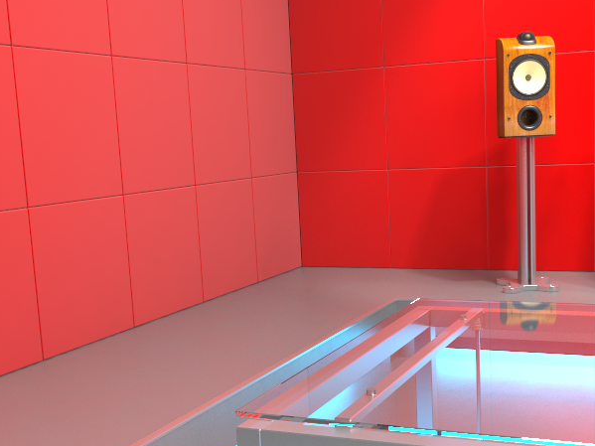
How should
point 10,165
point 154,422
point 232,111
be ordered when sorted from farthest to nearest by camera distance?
point 232,111 > point 10,165 > point 154,422

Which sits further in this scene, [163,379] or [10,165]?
[10,165]

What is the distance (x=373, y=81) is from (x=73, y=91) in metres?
1.79

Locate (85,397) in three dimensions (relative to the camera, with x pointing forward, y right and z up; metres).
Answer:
(2.43, -0.58, -0.48)

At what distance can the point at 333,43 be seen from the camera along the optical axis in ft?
14.7

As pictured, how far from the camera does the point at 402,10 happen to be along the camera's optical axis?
4.29m

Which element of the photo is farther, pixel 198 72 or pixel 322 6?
pixel 322 6

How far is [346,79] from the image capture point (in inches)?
175

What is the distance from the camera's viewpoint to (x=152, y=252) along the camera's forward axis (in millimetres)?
3444

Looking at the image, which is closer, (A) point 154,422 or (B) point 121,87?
(A) point 154,422

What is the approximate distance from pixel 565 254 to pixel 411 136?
94 cm

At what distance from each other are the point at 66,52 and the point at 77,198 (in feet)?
1.60

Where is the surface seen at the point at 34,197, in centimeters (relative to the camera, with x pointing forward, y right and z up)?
(286, -84, 8)

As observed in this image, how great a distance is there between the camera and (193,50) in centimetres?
373

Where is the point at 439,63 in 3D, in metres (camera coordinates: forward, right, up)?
(4.25, 0.68, 0.76)

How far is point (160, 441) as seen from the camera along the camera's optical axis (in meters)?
2.08

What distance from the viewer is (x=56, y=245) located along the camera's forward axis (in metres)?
2.95

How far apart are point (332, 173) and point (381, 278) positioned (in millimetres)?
681

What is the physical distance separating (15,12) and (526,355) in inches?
91.4

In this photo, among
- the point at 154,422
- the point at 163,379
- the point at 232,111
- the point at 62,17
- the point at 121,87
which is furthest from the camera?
the point at 232,111

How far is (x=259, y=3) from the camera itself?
4267 mm

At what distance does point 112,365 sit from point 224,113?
1531 mm

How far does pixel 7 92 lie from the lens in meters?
2.77
